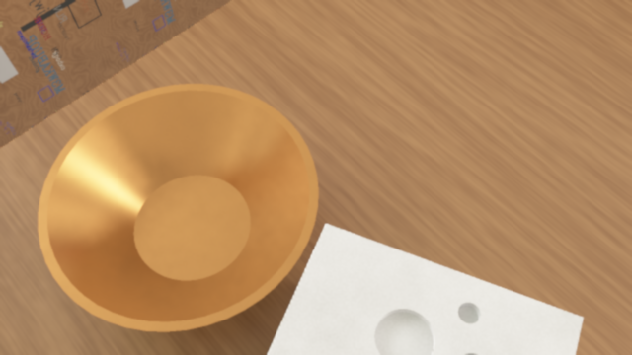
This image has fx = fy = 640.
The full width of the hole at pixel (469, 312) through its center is 0.8 centimeters.
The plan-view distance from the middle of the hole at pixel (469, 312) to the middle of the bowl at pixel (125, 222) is 13.3 centimeters.
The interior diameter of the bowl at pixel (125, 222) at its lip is 11.7 centimeters.
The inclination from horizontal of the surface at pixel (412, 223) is 0°.
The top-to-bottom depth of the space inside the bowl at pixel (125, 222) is 3.2 centimeters.
